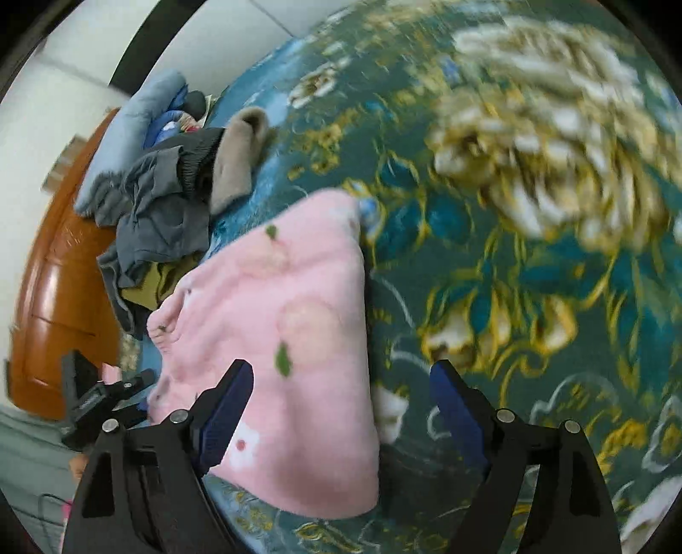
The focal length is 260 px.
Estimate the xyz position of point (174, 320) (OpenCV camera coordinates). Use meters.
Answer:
(-0.182, 0.030, 0.246)

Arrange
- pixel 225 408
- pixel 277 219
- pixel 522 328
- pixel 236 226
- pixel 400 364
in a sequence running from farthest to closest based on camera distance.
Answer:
pixel 236 226 > pixel 277 219 > pixel 400 364 > pixel 522 328 > pixel 225 408

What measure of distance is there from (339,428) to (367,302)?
0.101 m

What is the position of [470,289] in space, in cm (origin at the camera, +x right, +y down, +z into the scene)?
(8.6, -0.3, 15.9)

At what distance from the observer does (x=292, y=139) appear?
0.362 metres

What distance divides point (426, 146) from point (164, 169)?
40.0 cm

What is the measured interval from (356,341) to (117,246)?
0.612 metres

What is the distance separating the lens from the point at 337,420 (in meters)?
0.135

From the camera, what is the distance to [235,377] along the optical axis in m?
0.099

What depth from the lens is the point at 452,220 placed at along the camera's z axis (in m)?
0.179

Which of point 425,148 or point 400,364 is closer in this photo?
point 400,364

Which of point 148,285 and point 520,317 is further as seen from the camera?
point 148,285

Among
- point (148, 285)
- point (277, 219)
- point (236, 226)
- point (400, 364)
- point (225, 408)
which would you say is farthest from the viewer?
point (148, 285)

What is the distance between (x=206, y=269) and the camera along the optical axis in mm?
222

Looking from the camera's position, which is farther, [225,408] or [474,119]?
[474,119]

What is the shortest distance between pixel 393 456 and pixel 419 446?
0.070ft

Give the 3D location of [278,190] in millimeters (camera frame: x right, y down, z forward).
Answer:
(-86, -142, 336)

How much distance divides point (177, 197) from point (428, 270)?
0.422 meters

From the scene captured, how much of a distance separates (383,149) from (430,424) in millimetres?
251

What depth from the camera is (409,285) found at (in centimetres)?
18.7

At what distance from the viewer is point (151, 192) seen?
1.107 ft

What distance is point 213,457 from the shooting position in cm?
6.8

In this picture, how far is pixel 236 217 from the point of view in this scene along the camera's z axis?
0.395 m
